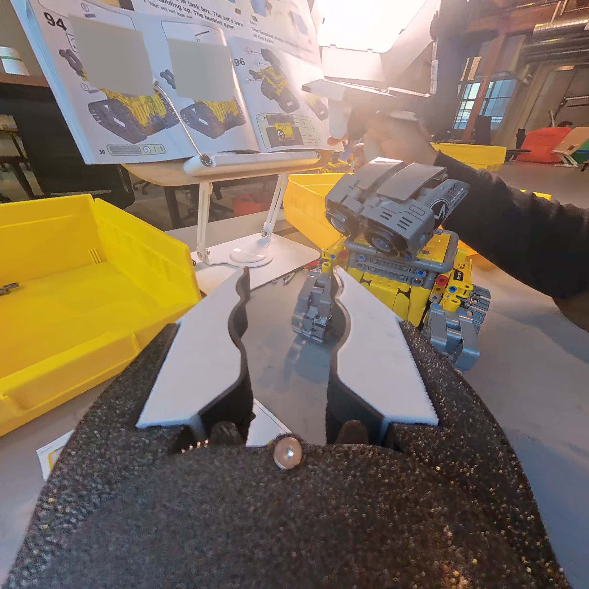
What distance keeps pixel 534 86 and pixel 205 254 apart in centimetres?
687.8

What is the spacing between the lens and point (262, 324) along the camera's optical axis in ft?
0.971

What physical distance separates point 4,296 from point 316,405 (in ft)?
1.353

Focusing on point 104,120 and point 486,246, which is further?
point 486,246

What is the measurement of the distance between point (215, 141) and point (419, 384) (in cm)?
29.7

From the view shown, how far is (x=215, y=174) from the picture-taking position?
28.8cm

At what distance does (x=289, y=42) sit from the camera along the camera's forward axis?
35.5 centimetres

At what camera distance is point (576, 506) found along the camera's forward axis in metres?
0.157

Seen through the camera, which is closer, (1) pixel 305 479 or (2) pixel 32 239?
(1) pixel 305 479

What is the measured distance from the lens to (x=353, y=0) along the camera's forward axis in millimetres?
508

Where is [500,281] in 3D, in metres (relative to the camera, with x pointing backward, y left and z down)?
(-0.409, -0.340, -0.022)

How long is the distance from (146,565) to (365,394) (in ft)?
0.177

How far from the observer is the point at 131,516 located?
0.043 m

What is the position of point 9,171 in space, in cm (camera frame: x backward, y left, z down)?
(-276.6, 313.2, -135.4)

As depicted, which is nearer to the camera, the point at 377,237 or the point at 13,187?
the point at 377,237

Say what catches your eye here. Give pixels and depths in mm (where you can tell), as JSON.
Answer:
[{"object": "white stand", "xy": [243, 251], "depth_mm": 431}, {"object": "small grey brick assembly", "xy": [312, 306], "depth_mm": 243}, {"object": "yellow bin", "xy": [94, 288], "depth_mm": 342}, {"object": "grey table", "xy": [528, 368], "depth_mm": 252}, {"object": "open instruction booklet", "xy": [178, 103]}]

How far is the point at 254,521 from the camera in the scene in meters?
0.043

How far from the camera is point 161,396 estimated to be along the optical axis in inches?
2.65
